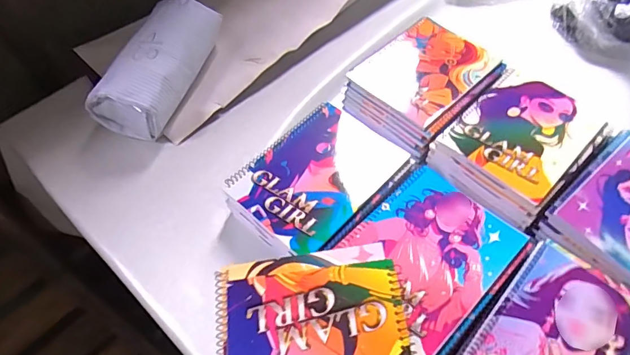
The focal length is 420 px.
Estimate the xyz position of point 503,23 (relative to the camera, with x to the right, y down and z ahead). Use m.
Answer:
(0.335, -0.274, 0.749)

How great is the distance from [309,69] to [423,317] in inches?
17.46

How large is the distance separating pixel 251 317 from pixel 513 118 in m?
0.438

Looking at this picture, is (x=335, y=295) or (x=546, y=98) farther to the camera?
(x=546, y=98)

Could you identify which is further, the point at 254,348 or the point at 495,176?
the point at 495,176

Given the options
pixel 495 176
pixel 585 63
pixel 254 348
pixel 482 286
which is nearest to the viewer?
pixel 254 348

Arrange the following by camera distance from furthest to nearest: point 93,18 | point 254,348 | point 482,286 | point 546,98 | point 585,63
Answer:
point 93,18
point 585,63
point 546,98
point 482,286
point 254,348

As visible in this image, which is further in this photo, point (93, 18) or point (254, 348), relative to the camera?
point (93, 18)

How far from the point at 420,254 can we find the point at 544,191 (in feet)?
0.584

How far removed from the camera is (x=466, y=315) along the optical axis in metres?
0.426

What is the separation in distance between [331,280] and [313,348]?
56mm

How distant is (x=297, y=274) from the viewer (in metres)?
0.364

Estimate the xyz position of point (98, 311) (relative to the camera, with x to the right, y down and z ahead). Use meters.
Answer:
(-0.487, 0.301, 0.947)

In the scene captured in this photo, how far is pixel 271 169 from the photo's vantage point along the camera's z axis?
53.7 cm

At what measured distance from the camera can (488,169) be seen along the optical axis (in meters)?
0.530

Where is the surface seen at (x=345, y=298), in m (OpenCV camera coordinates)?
(0.025, 0.101, 0.351)

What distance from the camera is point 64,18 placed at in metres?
0.725

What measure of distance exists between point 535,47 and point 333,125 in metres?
0.393

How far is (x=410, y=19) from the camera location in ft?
2.481

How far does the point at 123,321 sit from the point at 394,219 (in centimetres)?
80.9

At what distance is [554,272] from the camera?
45.2cm

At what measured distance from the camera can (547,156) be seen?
53.8 centimetres

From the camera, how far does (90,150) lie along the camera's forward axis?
632mm
